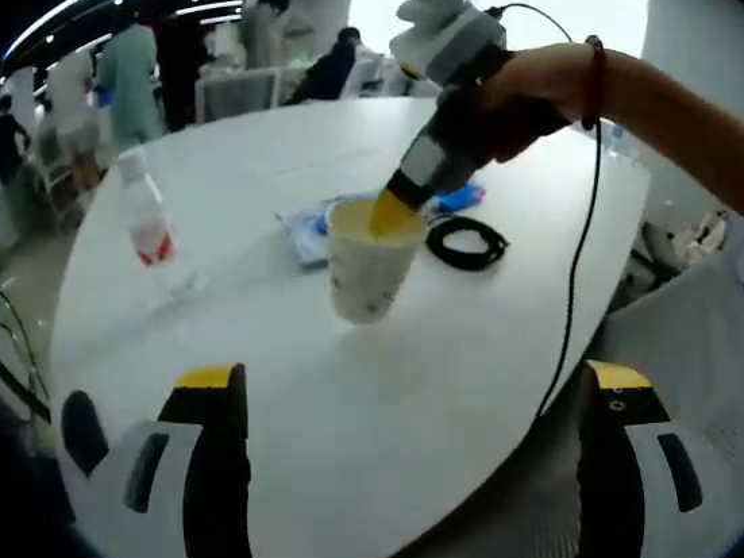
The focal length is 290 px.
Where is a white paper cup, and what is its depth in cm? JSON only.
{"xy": [367, 266], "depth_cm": 18.9}
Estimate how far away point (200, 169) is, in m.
0.496
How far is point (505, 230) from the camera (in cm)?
44.9
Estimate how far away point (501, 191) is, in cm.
56.4
